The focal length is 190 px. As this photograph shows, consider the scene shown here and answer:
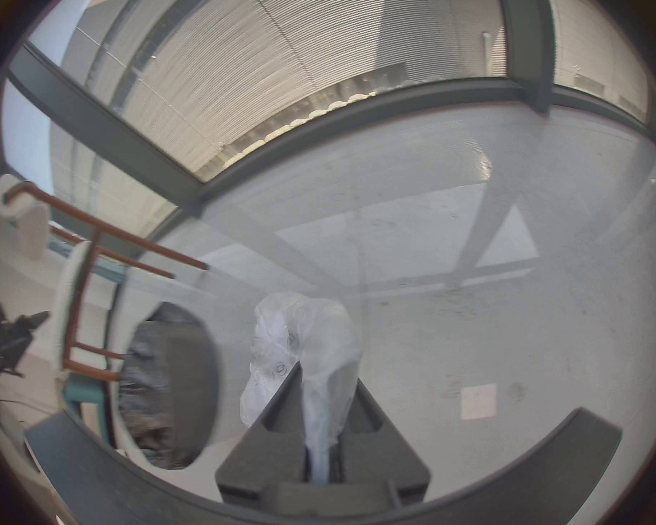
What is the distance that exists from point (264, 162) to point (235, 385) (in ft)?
2.431

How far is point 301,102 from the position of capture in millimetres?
495

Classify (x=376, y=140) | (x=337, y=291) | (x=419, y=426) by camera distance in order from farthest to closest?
1. (x=376, y=140)
2. (x=337, y=291)
3. (x=419, y=426)

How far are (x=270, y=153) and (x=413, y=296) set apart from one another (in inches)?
25.92

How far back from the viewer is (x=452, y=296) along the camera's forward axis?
10.30 inches

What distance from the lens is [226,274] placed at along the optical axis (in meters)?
0.534

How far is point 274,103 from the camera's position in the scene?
49.3 centimetres

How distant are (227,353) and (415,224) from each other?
547 mm

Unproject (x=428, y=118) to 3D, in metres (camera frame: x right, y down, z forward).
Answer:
(0.285, -0.405, 0.404)

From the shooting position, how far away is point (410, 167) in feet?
1.234

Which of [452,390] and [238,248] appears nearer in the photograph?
[452,390]

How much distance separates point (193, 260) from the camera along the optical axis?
0.541m

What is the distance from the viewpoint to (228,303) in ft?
1.590

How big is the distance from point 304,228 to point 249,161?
446 mm

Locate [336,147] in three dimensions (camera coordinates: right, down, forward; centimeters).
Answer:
(2.6, -34.9, 51.4)

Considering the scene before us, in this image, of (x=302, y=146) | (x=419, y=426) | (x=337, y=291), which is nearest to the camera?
(x=419, y=426)

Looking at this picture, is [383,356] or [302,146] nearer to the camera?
[383,356]

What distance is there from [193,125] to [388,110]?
2.310 feet

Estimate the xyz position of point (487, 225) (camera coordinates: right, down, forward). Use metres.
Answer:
(0.285, -0.067, 0.266)

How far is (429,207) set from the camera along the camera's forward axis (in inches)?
12.89

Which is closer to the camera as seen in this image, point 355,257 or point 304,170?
point 355,257

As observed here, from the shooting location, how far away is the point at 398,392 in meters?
0.245

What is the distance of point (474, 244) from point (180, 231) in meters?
1.279
